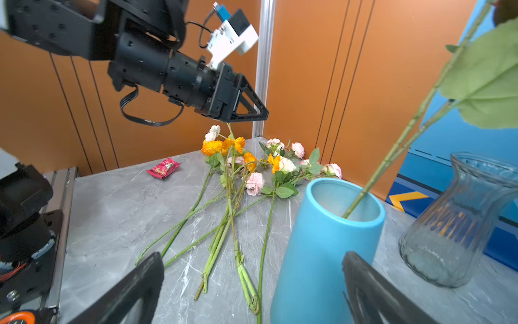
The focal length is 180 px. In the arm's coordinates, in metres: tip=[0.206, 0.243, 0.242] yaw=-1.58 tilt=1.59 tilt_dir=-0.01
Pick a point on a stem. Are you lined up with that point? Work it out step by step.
Stem: pixel (263, 253)
Where the gripper would land, going straight down: below the image
Gap right in the image ≈ 0.042 m
Gap up in the image ≈ 0.184 m
Image right, in the arm's axes = (cos(yaw), sin(yaw)) = (cos(-1.58), sin(-1.58)) = (-0.009, -1.000)
Image up, in the arm's axes = (-sin(yaw), cos(yaw)) = (1.000, -0.009)
Move = gap right × image right + gap up × image up = 0.042 × (-0.009, -1.000) + 0.184 × (1.000, -0.009) = (0.184, -0.044) m
Goal = tip + move = (0.206, 0.243) + (0.184, -0.044) = (0.390, 0.199) m
Distance to move = √(0.184² + (-0.044)²) = 0.189 m
Lined up (within 0.02 m)? 0.189 ≥ 0.02, so no
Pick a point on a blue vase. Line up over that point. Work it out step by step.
Blue vase: pixel (310, 289)
Where the gripper would land, going straight down: below the image
Gap right in the image ≈ 0.067 m
Gap up in the image ≈ 0.046 m
Image right, in the arm's axes = (cos(yaw), sin(yaw)) = (cos(-1.58), sin(-1.58)) = (-0.009, -1.000)
Image up, in the arm's axes = (-sin(yaw), cos(yaw)) = (1.000, -0.009)
Move = gap right × image right + gap up × image up = 0.067 × (-0.009, -1.000) + 0.046 × (1.000, -0.009) = (0.045, -0.067) m
Goal = tip + move = (0.206, 0.243) + (0.045, -0.067) = (0.251, 0.176) m
Distance to move = √(0.045² + (-0.067)²) = 0.081 m
Lined up to begin with (within 0.02 m)? 0.081 ≥ 0.02, so no
